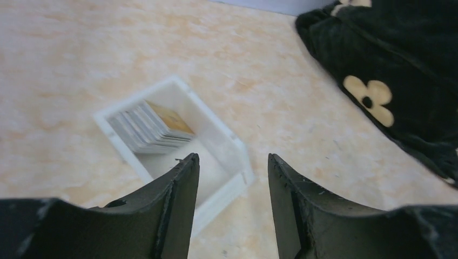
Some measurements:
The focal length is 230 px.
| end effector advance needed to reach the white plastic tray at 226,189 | 0.052 meters |
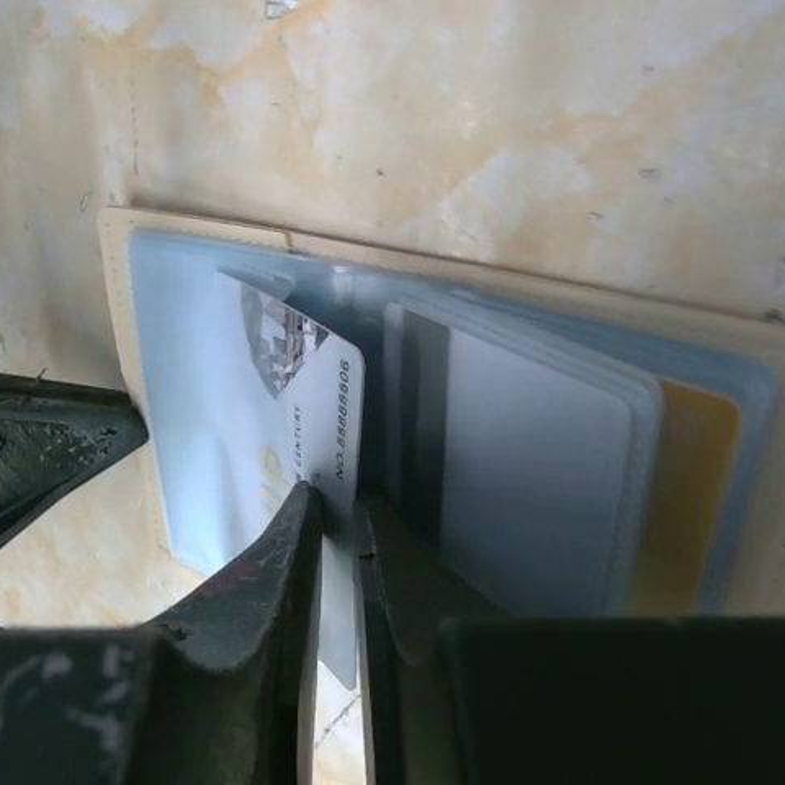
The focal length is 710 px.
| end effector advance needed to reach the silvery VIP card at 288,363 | 0.015 meters |
